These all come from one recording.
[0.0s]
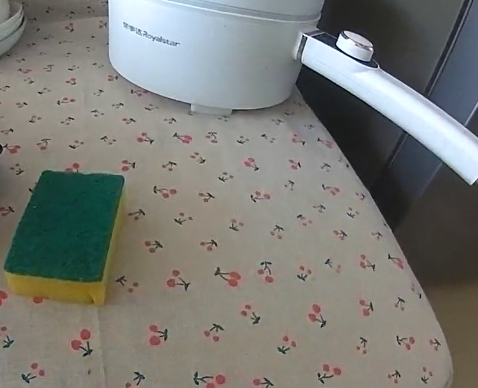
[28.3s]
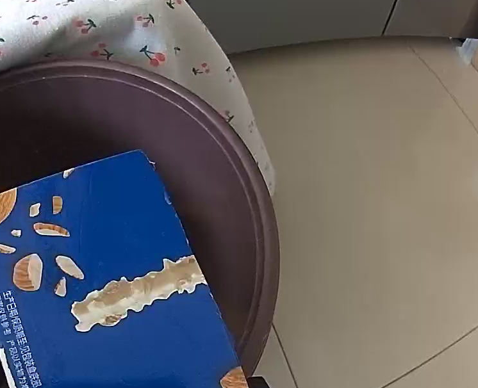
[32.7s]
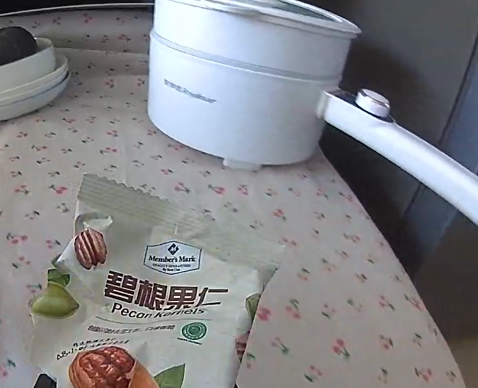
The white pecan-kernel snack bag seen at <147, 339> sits 0.101 m from the camera.
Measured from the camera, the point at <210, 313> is 0.108 m away.
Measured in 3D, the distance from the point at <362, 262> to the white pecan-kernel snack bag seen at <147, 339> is 0.287 m.
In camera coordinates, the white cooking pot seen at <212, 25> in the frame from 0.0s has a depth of 0.323 m.
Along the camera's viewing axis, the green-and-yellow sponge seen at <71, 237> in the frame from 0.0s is 0.214 m out.
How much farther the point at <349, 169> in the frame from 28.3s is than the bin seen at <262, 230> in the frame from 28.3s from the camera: 0.390 m.
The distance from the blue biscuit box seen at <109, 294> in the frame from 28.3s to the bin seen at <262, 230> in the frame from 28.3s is 0.100 m.
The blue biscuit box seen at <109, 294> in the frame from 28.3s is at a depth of 0.094 m.
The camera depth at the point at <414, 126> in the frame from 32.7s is 0.495 m.
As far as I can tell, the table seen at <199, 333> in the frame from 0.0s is 0.222 m from the camera.
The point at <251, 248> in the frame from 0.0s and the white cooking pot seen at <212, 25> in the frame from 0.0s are 0.191 m apart.
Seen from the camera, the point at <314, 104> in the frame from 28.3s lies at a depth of 0.625 m.
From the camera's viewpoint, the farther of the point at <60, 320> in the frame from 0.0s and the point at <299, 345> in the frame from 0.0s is the point at <299, 345> in the frame from 0.0s.
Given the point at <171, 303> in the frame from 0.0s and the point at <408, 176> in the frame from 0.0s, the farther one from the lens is the point at <408, 176> in the frame from 0.0s.
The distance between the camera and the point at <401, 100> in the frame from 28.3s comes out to 0.679 m.
